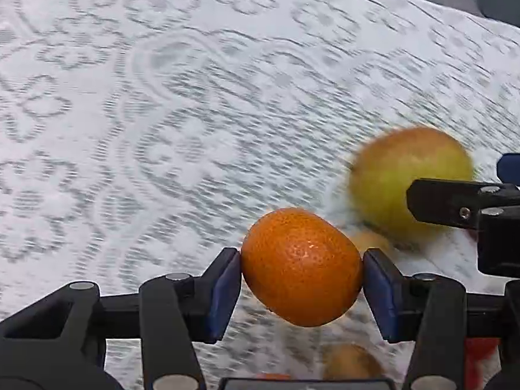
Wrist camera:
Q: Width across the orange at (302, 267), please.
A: 4.2 centimetres
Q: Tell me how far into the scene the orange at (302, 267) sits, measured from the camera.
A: 13.2 centimetres
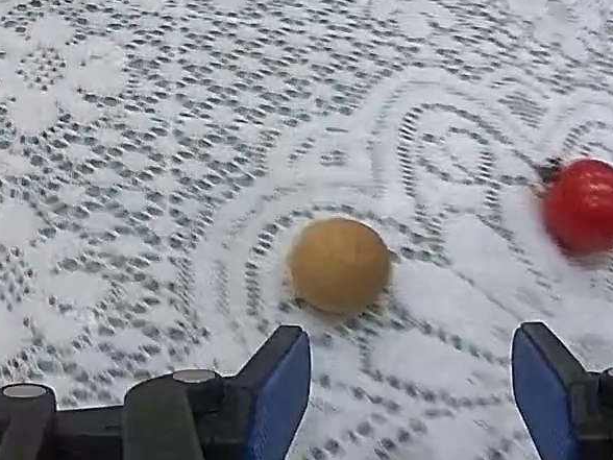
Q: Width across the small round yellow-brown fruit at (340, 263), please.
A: 2.7 centimetres
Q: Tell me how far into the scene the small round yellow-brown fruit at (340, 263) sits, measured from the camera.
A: 20.6 centimetres
